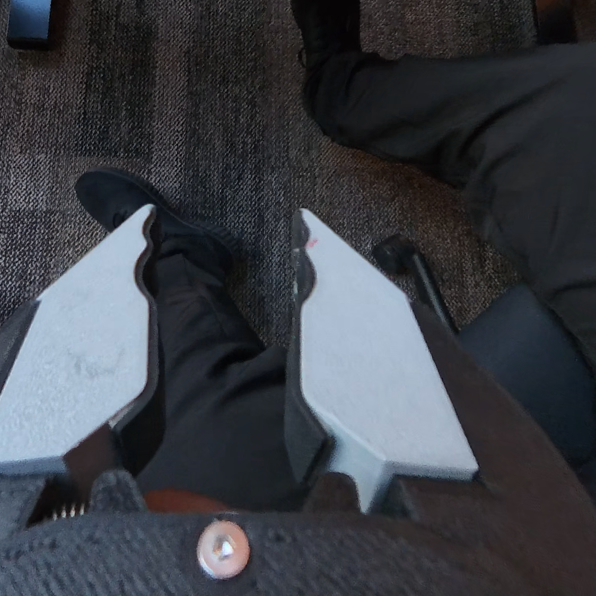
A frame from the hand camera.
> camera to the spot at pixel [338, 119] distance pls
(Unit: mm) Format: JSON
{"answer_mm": 617}
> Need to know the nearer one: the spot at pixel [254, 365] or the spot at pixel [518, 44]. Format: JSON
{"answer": "spot at pixel [254, 365]"}
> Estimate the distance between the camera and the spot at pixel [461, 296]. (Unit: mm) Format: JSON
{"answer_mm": 857}
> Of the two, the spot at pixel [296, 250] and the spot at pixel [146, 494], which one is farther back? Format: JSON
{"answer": "spot at pixel [146, 494]"}
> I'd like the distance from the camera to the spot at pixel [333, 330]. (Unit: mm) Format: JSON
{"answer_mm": 89}
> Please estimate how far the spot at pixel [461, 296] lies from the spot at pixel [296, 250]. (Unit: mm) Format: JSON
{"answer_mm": 795}
